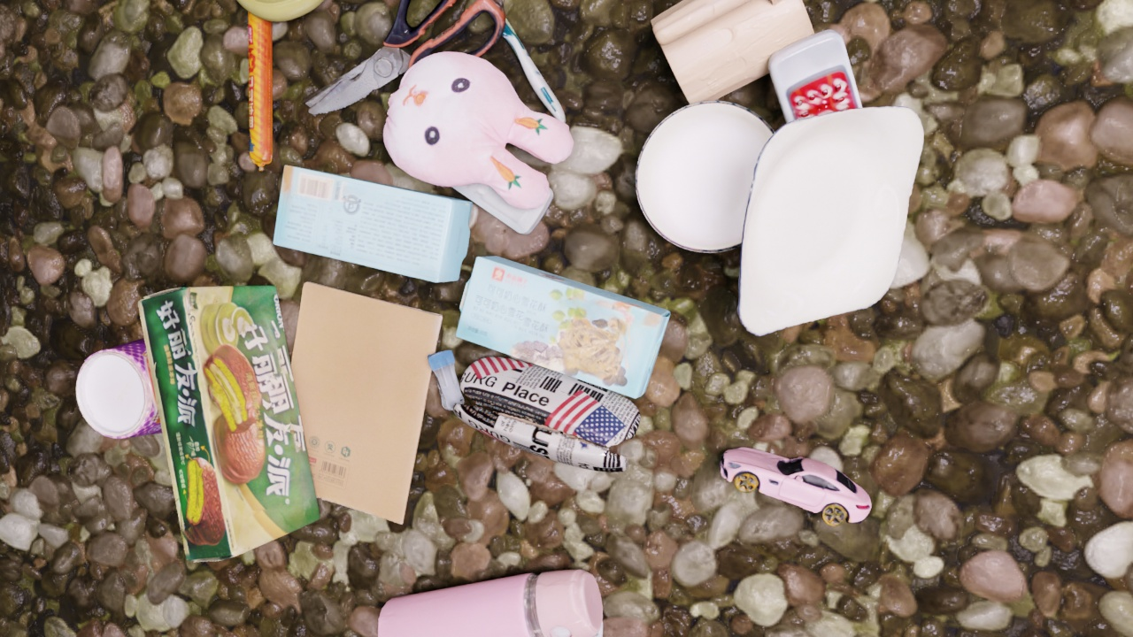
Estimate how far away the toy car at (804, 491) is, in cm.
66.2
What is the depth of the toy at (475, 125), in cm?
69.0
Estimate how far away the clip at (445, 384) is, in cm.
75.0
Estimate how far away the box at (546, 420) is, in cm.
71.2
